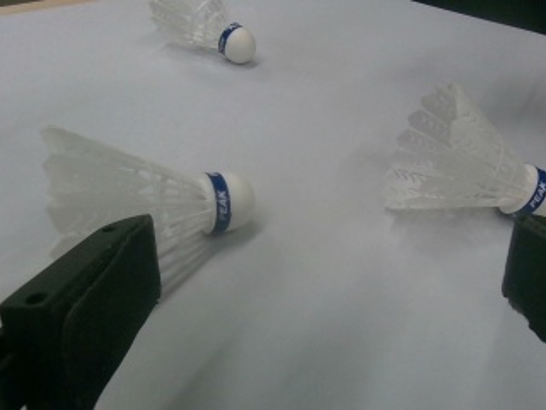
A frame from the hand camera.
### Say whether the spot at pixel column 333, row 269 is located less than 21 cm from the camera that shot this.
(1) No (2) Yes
(2)

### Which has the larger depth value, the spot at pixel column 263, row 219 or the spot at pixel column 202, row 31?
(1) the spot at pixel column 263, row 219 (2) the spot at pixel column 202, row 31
(2)

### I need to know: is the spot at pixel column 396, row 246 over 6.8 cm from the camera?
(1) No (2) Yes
(2)

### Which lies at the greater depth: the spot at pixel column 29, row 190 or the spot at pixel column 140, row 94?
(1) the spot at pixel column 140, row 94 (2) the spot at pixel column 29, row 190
(1)

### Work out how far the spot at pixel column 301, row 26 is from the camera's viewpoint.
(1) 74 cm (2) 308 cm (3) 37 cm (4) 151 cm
(3)

